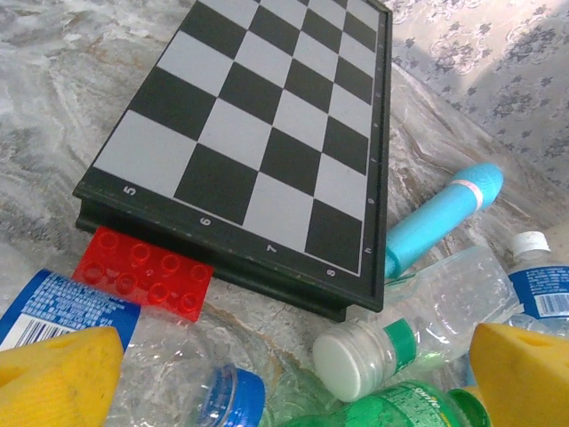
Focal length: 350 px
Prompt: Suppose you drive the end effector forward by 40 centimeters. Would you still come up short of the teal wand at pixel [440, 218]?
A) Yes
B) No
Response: B

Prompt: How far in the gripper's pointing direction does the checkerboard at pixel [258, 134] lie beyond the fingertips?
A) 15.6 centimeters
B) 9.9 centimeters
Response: A

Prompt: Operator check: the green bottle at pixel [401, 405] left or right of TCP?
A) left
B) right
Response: B

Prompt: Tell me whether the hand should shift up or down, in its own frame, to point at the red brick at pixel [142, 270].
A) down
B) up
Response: A

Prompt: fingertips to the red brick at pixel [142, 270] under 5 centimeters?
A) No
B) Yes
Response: A

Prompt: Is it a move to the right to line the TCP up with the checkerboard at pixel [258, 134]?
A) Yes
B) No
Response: B

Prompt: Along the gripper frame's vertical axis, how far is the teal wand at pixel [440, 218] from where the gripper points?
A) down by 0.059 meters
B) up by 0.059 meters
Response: A

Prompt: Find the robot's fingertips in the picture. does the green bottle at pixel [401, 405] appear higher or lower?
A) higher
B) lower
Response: B

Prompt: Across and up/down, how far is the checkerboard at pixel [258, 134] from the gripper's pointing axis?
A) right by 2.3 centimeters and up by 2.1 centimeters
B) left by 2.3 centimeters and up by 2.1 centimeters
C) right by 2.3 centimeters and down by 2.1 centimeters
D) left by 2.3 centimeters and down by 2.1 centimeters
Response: B

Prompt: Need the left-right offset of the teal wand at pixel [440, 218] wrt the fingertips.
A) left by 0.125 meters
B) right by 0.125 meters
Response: B

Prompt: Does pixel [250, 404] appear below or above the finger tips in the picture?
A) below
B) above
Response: A

